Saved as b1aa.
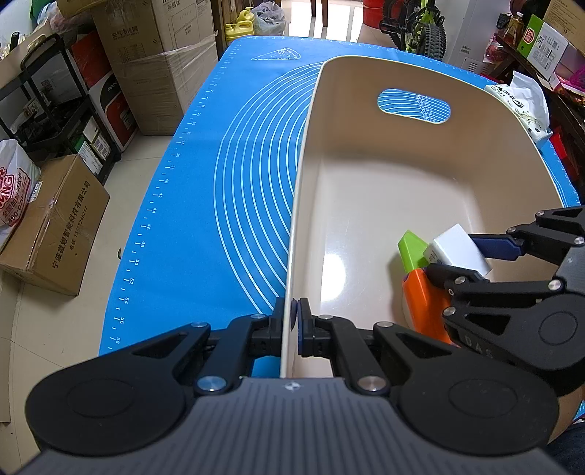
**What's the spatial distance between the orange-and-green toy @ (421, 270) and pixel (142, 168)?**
39.3 inches.

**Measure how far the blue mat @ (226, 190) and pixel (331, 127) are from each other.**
4.9 inches.

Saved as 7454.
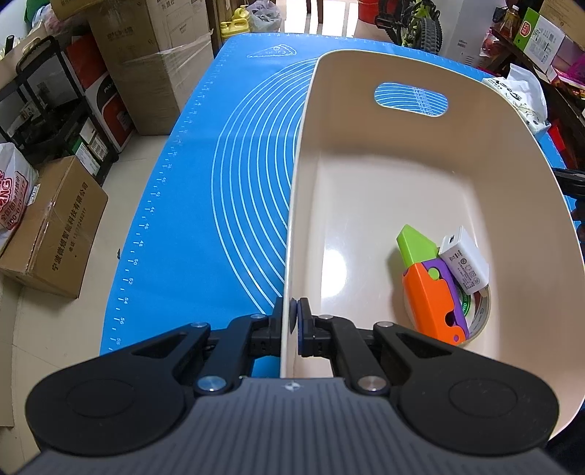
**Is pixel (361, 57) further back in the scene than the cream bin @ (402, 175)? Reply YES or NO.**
NO.

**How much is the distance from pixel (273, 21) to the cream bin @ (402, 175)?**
62.2 inches.

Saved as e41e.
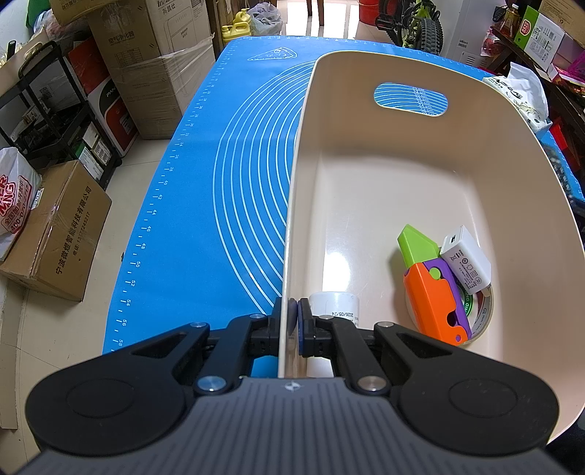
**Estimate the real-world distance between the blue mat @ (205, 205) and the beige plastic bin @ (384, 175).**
7.5 inches.

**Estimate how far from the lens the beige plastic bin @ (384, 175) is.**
10.9 inches.

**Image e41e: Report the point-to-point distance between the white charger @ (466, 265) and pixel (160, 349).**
8.2 inches.

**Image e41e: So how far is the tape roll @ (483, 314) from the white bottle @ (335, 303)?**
5.9 inches.

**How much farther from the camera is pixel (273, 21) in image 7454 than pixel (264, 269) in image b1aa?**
39.5 inches.

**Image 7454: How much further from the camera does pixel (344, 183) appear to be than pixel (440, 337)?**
4.3 inches.

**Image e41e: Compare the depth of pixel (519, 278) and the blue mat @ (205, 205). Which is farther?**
The blue mat @ (205, 205).

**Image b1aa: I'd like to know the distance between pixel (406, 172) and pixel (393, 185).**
1.1 inches.

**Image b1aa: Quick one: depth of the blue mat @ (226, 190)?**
10.8 inches.

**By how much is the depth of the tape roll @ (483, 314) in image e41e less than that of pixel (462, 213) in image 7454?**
2.5 inches.

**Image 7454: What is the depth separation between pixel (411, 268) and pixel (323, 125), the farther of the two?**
2.4 inches.

